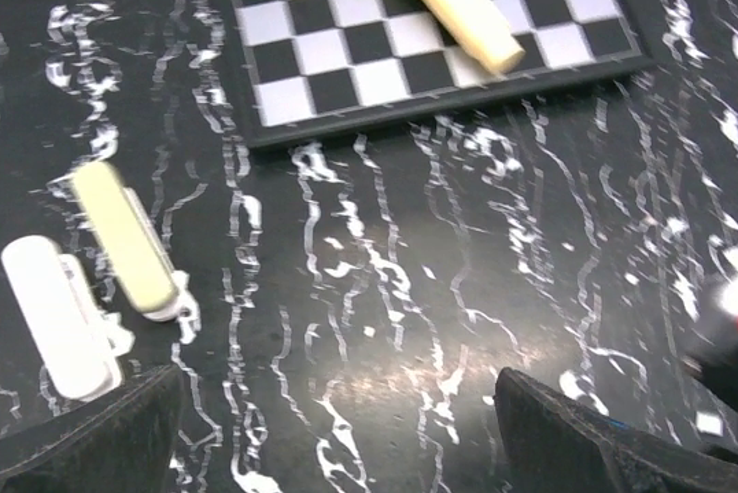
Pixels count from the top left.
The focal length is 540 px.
Is 39 centimeters more than the distance from the fingertips to the long white rounded plastic stapler seen at (48, 283)? (Y/N) Y
